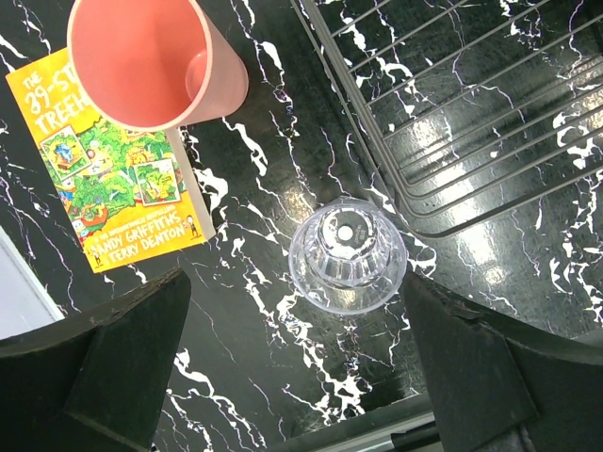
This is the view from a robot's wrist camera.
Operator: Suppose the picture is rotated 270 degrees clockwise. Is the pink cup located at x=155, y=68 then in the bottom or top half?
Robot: bottom
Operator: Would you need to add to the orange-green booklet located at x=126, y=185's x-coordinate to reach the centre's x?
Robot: yes
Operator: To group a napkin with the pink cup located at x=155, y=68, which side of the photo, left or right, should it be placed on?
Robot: left
